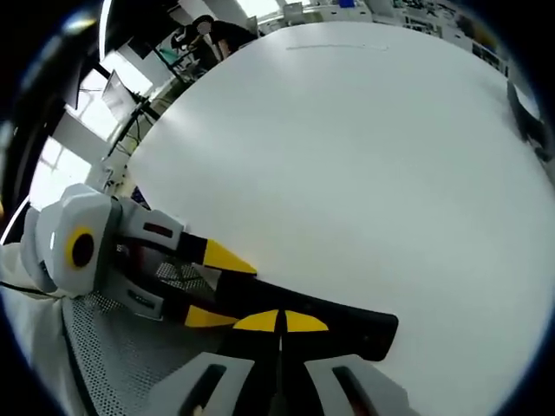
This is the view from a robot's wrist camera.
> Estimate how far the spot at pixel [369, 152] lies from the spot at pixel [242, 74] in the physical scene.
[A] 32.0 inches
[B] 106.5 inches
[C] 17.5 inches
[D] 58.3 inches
C
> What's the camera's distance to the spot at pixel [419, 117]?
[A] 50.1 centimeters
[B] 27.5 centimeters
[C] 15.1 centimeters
C
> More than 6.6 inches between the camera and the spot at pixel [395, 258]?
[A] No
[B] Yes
A
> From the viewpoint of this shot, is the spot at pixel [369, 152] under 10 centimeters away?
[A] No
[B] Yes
A
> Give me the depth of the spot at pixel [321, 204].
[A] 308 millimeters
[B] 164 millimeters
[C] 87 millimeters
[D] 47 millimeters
B
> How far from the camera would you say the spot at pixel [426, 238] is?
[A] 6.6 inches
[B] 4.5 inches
B
